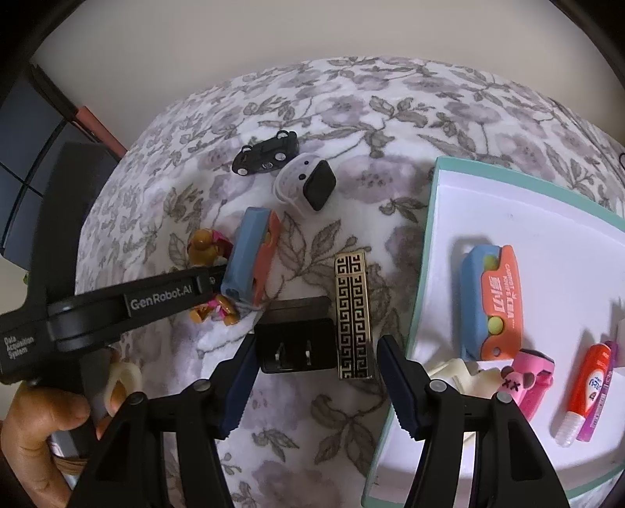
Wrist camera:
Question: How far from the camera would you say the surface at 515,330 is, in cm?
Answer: 9.6 centimeters

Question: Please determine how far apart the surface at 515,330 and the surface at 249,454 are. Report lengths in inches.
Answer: 7.6 inches

